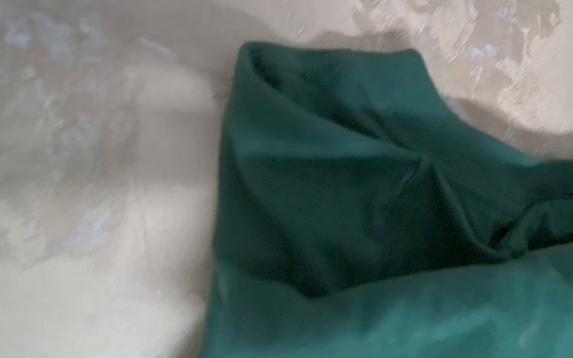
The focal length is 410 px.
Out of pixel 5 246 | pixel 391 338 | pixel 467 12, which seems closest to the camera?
pixel 391 338

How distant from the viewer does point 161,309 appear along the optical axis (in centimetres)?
16.9

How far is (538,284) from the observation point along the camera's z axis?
0.15m

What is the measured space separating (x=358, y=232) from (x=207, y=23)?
95 mm

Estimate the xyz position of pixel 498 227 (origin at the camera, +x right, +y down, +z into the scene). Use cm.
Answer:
(10.9, 2.3, 19.2)

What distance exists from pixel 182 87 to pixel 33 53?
0.143ft

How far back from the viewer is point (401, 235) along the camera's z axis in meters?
0.18

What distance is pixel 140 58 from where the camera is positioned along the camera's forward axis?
16.0 centimetres

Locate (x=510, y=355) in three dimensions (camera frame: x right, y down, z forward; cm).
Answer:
(9.1, 6.7, 14.7)

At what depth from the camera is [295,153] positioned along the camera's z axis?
0.532 ft

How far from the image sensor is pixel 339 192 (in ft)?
0.55

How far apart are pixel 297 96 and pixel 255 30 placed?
2.9 centimetres

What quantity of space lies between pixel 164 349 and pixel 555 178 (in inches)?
8.21

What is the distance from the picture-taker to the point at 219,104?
6.59 inches

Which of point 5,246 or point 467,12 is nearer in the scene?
point 5,246

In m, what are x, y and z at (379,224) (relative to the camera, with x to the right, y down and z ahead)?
(0.041, 0.019, 0.174)

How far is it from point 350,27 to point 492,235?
117 millimetres

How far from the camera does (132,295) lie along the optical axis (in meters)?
0.17

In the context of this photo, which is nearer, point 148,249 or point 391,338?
point 391,338

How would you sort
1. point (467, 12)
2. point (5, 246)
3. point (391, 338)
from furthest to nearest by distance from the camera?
point (467, 12)
point (5, 246)
point (391, 338)

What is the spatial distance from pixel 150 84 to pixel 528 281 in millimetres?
159

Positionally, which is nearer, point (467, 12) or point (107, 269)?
point (107, 269)

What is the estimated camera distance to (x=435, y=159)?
17.8 cm
